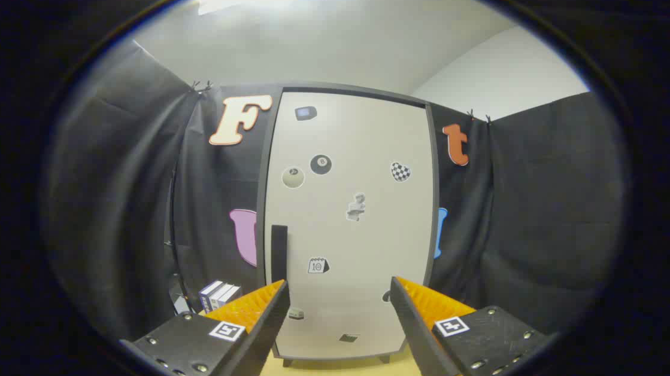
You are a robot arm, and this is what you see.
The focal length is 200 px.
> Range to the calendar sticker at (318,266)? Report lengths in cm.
about 35.5 centimetres
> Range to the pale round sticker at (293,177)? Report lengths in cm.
about 37.1 centimetres
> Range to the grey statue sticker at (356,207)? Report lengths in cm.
about 37.5 centimetres
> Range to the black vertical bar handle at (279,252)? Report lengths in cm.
about 33.5 centimetres
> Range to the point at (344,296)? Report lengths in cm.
about 35.3 centimetres
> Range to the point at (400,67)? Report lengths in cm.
about 151.0 centimetres
